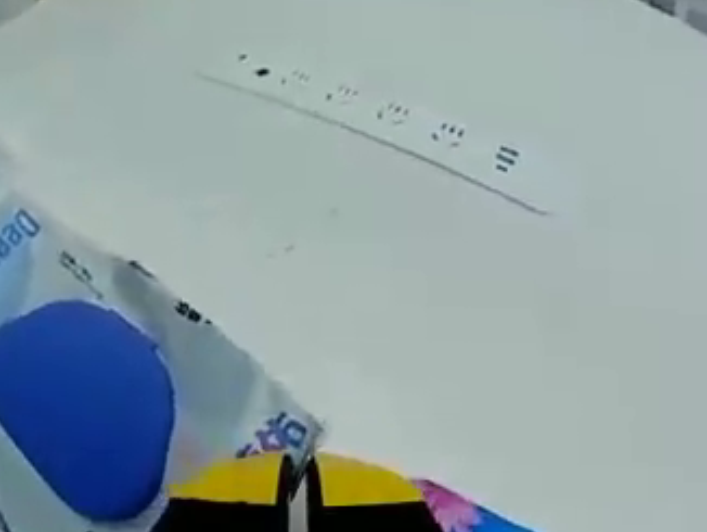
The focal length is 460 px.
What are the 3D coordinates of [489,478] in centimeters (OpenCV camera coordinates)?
(6.0, 9.0, 17.6)

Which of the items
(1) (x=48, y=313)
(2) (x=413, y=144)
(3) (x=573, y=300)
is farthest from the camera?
(2) (x=413, y=144)

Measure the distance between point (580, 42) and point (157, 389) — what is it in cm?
51.0

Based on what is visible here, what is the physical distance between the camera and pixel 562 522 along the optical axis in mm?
163

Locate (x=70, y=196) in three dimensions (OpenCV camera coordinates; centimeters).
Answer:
(-18.4, -4.5, 25.6)

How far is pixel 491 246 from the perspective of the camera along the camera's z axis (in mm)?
247

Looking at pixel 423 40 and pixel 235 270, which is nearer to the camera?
pixel 235 270

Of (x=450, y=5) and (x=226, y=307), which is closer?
(x=226, y=307)

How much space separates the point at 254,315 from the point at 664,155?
345 millimetres

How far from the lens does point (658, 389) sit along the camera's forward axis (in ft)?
0.651

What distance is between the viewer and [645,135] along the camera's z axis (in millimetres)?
324

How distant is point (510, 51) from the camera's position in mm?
384

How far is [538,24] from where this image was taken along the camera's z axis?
16.98 inches

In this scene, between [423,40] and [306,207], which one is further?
[423,40]

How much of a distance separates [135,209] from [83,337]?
0.355 ft

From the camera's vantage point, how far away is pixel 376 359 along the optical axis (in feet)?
0.677

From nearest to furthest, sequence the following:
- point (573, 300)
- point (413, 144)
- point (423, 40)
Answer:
point (573, 300) < point (413, 144) < point (423, 40)

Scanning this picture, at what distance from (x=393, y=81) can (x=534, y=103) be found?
0.382ft

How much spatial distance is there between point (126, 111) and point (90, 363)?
230mm

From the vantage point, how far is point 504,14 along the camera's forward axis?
439 mm

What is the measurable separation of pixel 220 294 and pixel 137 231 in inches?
2.75

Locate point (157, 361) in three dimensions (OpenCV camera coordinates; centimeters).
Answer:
(-7.5, 3.8, 16.4)

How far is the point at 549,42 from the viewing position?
406 millimetres
